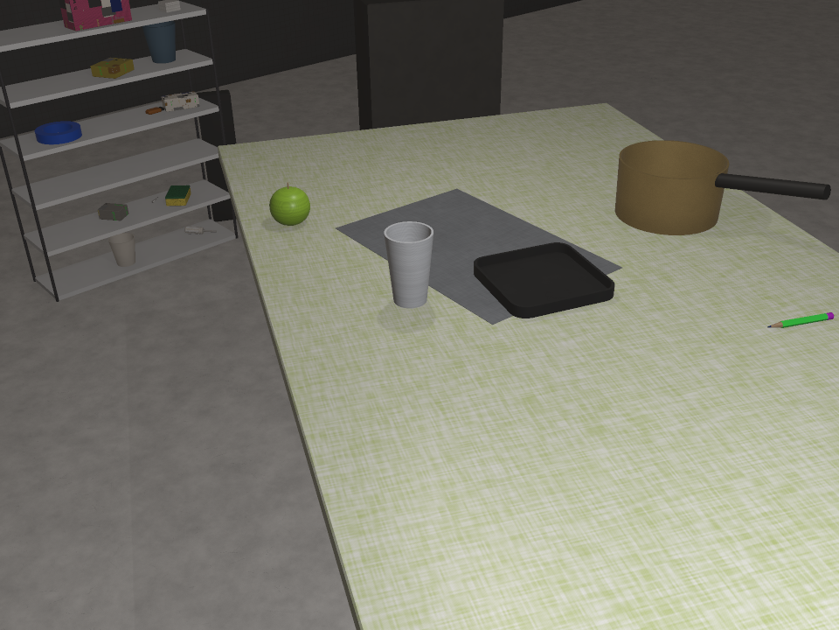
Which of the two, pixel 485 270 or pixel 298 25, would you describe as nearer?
pixel 485 270

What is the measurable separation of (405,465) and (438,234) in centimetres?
55.4

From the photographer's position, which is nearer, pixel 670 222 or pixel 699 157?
pixel 670 222

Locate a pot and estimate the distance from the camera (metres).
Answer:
(686,196), 1.369 metres

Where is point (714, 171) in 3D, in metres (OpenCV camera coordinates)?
(0.481, -0.235, 1.464)

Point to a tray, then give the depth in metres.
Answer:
(543, 280), 1.278 metres

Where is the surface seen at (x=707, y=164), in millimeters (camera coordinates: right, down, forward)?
(474, -247, 1476)

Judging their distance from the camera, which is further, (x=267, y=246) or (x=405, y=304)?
(x=267, y=246)

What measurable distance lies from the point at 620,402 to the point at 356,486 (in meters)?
0.327

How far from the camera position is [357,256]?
1356mm

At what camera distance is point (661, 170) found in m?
1.522

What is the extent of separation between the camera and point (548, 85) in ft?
13.563

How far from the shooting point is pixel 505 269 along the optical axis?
130.6cm

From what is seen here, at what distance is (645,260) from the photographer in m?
1.335

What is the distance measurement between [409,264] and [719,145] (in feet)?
8.544

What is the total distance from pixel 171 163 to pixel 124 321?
50.0cm

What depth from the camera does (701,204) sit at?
4.535 ft

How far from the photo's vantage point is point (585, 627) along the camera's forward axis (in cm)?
76.1

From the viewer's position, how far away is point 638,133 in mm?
1806
